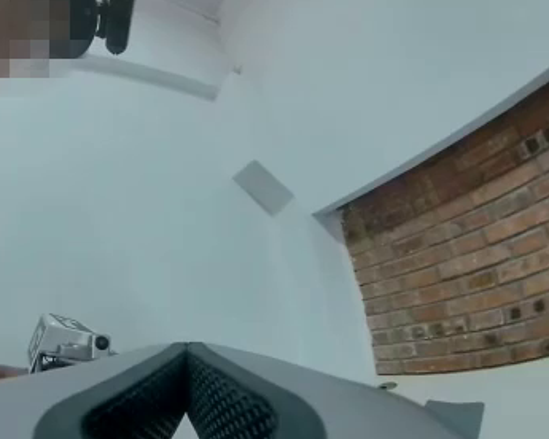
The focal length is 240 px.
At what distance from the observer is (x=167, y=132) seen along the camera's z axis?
87.8 centimetres

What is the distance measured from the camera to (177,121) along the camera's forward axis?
0.94 meters

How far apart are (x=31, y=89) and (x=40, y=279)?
69.9 cm

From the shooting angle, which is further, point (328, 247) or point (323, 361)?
point (328, 247)

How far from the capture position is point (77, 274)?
0.45 meters

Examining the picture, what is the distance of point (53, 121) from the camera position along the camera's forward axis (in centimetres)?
53.3

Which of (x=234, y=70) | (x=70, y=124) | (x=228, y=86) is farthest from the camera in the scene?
(x=234, y=70)

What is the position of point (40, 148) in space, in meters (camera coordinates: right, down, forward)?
(-0.676, -0.234, 0.477)

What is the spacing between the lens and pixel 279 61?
3.776ft

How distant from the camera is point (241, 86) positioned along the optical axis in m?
1.13

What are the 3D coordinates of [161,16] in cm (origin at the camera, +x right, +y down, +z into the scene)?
(-61.0, -133.1, 116.4)

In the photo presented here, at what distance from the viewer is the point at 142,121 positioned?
80.7cm

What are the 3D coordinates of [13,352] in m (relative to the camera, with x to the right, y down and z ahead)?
(-0.542, 0.302, 0.270)

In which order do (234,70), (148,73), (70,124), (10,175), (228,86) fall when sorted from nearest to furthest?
(10,175) → (70,124) → (148,73) → (228,86) → (234,70)

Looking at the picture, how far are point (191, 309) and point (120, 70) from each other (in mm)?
1056

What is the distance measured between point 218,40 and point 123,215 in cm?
153.6

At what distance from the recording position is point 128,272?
0.56 m

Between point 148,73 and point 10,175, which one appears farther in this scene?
point 148,73

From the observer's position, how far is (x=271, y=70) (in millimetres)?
1186

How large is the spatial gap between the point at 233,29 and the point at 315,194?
1396 mm

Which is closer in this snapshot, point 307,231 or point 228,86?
point 307,231

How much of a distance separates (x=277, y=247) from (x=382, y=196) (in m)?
0.46

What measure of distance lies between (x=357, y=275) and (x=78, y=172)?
1.09 metres
